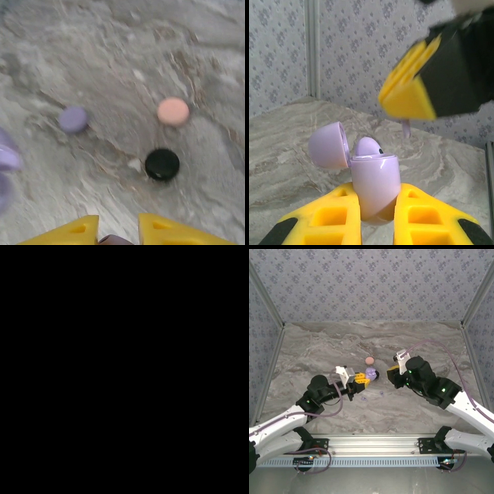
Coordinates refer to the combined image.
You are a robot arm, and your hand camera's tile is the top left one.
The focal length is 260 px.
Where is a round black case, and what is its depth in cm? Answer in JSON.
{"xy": [161, 164], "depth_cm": 36.2}
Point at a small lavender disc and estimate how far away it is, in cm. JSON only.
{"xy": [73, 120], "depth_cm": 43.2}
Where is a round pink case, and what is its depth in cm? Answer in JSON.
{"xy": [173, 112], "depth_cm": 40.5}
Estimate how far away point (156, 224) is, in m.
0.08
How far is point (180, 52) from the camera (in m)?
0.49
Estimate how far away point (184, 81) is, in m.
0.46
